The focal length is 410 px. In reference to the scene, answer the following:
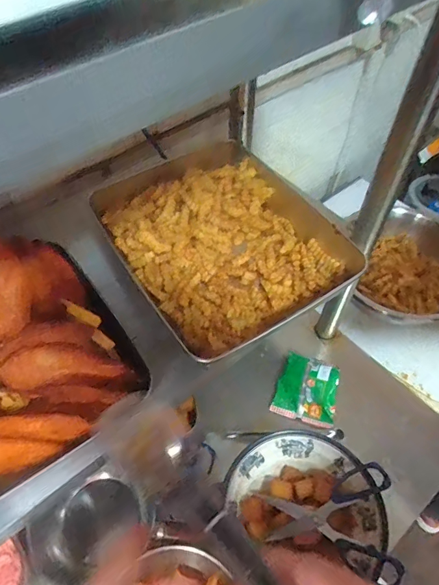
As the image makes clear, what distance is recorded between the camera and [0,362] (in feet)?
1.26

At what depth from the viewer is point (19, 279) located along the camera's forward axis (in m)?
0.40

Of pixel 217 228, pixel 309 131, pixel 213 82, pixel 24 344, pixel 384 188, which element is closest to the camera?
pixel 213 82

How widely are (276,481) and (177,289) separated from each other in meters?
0.31

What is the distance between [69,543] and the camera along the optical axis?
1.810 feet

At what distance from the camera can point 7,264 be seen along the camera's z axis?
1.308ft

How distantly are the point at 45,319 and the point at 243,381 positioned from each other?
1.412 feet

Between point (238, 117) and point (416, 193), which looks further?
point (416, 193)

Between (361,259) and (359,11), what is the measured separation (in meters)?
0.30

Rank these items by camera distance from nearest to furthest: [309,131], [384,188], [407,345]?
[384,188]
[407,345]
[309,131]

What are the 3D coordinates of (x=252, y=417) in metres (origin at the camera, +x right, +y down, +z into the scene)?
(0.060, 0.225, 0.738)

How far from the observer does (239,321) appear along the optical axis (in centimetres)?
47.8

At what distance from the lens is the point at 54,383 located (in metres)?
0.39

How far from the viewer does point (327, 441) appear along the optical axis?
0.59m

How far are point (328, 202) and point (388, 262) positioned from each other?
1.076 feet

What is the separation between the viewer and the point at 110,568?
21.94 inches

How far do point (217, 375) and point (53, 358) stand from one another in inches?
14.84

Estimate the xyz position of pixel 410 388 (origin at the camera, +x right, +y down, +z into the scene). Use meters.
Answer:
(0.364, 0.182, 0.782)

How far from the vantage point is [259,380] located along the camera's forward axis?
0.77m

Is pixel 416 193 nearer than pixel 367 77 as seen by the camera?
No

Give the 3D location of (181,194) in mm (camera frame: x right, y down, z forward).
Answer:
(-52, -134, 561)

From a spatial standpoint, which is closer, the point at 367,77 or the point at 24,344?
the point at 24,344

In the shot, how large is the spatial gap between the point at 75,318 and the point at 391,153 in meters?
0.38
